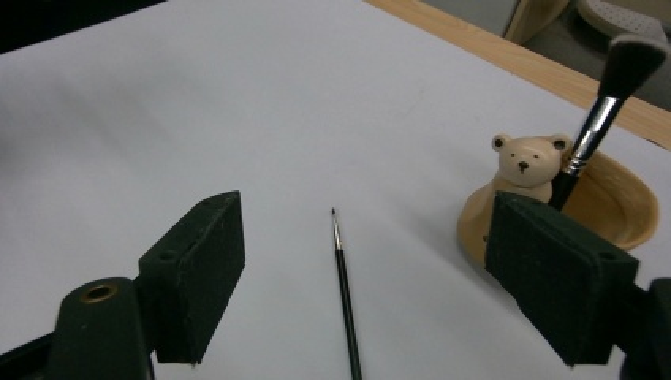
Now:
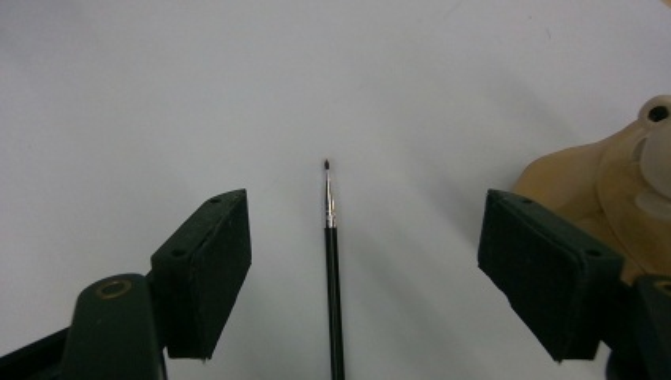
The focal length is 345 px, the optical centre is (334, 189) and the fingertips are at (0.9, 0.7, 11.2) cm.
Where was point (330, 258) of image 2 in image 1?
[341, 271]
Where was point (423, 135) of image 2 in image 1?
[398, 189]
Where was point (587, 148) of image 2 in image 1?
[493, 178]
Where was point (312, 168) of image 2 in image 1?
[324, 216]
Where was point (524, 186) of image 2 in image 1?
[465, 209]
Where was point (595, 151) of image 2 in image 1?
[494, 180]
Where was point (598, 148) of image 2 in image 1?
[495, 178]
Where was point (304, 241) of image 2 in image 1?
[321, 264]
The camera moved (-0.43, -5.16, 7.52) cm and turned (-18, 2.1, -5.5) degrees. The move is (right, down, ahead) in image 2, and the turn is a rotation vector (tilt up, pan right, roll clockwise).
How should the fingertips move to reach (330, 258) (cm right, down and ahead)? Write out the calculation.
In image 1: (341, 271)
Lens distortion: small
Corrected for the turn = (341, 271) rotated by (18, -2.1, 5.5) degrees = (326, 161)
Shift in y = 161 - 258 = -97 px
Pixels from centre = 161 - 189 = -28 px
Depth = (focal length · move down - pixels from centre · move ahead) / shift = (345 · (-5.16) - (-28) · 7.52) / (-97) = (-1780.2 - (-210.56)) / (-97) = -1569.64 / (-97) = 16.2 cm
Right of the camera = (x - centre x) · depth / focal length = (330 - 334) · 16.2 / 345 = -0.2 cm
Down from the camera = (y - centre y) · depth / focal length = (258 - 189) · 16.2 / 345 = 3.2 cm
Offset = (right, down, depth) - fingertips = (-0.2, 3.2, 16.2) - (0.9, 0.7, 11.2) = (-1.1, 2.5, 5.0) cm
Would closing now pinch that exact spot? no
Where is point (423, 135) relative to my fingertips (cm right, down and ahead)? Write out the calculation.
In image 1: (398, 189)
Lens distortion: small
Corrected for the turn = (398, 189) rotated by (18, -2.1, 5.5) degrees = (393, 83)
Shift in y = 83 - 135 = -52 px
Pixels from centre = 83 - 189 = -106 px
Depth = (focal length · move down - pixels from centre · move ahead) / shift = (345 · (-5.16) - (-106) · 7.52) / (-52) = (-1780.2 - (-797.12)) / (-52) = -983.08 / (-52) = 18.9 cm
Right of the camera = (x - centre x) · depth / focal length = (423 - 334) · 18.9 / 345 = 4.9 cm
Down from the camera = (y - centre y) · depth / focal length = (135 - 189) · 18.9 / 345 = -3.0 cm
Offset = (right, down, depth) - fingertips = (4.9, -3.0, 18.9) - (0.9, 0.7, 11.2) = (4.0, -3.7, 7.7) cm
Would closing now pinch that exact spot? no
